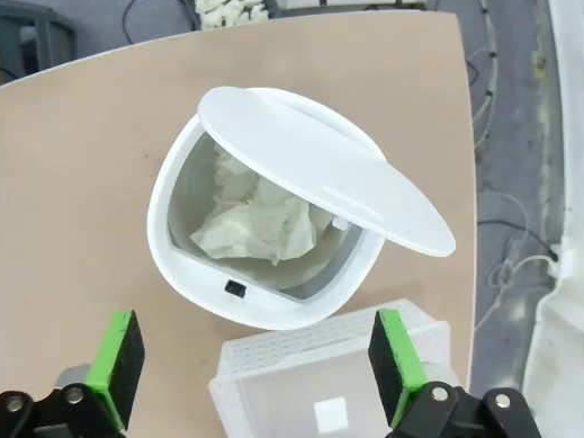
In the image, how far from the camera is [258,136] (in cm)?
12.5

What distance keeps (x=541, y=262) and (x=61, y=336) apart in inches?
65.95

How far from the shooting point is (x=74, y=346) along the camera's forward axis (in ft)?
1.199

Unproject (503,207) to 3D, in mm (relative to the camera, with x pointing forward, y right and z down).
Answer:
(1369, 777, -43)

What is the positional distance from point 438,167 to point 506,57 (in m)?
1.185

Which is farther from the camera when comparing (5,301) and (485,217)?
(485,217)

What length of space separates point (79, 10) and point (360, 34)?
3.534 feet

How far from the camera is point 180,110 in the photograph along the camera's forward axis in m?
0.326

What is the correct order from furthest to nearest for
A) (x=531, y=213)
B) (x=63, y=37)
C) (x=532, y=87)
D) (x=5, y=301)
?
(x=531, y=213) → (x=532, y=87) → (x=63, y=37) → (x=5, y=301)

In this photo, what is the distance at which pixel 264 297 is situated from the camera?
240 mm

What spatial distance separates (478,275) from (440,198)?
120.4cm

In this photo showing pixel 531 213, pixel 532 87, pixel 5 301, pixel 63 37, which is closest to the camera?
pixel 5 301

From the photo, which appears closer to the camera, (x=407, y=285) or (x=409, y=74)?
(x=409, y=74)

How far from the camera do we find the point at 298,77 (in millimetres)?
333

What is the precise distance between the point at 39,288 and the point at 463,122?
443 millimetres

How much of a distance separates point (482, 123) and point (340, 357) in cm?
116.0

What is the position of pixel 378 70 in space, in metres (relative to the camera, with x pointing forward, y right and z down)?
(0.341, 0.076, -0.131)

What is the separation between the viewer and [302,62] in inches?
13.00

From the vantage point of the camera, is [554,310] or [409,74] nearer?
[409,74]

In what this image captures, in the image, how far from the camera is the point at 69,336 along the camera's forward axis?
1.186ft

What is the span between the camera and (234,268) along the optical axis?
0.254m

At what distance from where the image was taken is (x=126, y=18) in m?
1.037

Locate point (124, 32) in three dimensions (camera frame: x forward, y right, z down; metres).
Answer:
(1.047, -0.492, -0.549)
